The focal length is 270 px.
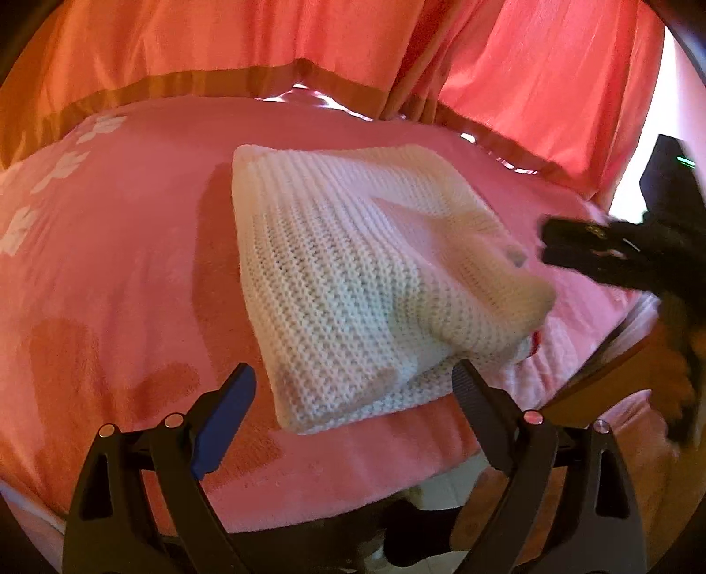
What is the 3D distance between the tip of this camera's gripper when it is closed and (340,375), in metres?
0.012

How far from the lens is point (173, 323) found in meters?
0.167

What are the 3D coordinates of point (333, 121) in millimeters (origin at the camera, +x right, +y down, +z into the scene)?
(-36, -320, 441)

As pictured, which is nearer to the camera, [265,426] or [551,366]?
[265,426]

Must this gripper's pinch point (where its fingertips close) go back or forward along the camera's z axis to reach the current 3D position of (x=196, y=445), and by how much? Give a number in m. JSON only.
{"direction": "back", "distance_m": 0.071}

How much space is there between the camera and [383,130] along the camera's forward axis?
1.555ft

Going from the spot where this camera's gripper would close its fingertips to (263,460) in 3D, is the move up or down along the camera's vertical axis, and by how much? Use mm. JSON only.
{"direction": "down", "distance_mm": 69}

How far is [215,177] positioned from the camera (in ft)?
0.878

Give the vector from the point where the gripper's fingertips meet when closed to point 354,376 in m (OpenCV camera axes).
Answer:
(0.001, 0.010, 0.006)

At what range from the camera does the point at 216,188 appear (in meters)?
0.257

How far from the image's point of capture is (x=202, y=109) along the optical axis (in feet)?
1.186

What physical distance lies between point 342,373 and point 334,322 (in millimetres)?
27

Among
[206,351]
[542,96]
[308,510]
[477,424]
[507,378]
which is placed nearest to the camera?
[477,424]

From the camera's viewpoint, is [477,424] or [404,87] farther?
[404,87]

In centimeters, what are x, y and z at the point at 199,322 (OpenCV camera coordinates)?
(-11.2, 2.3, 17.4)

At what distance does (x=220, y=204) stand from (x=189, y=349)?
156 mm

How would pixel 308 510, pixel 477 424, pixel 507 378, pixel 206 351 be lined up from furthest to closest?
pixel 507 378
pixel 206 351
pixel 308 510
pixel 477 424

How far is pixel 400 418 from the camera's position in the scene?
0.581 ft

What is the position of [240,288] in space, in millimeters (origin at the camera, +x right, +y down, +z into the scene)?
(-89, -1, 202)

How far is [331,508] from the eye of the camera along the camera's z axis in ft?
0.420

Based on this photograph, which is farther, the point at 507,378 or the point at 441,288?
the point at 507,378

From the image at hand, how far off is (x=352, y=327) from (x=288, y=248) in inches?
2.42

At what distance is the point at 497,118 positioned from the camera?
53.5 centimetres

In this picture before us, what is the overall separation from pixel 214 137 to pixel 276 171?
0.232 meters

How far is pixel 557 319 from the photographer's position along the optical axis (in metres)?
0.302

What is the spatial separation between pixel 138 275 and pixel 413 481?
10.48 inches

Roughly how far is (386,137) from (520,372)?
0.455m
